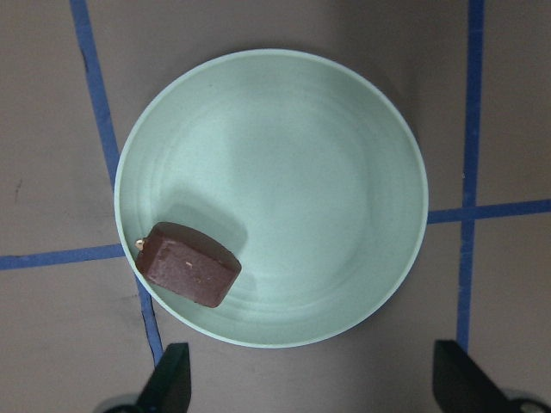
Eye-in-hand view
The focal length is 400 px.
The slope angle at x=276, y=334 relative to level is 56°.
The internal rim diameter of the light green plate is 7.5 in.
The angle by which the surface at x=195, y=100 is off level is 41°.
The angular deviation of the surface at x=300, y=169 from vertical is 90°.
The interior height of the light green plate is 0.9 in.
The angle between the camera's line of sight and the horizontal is 73°.
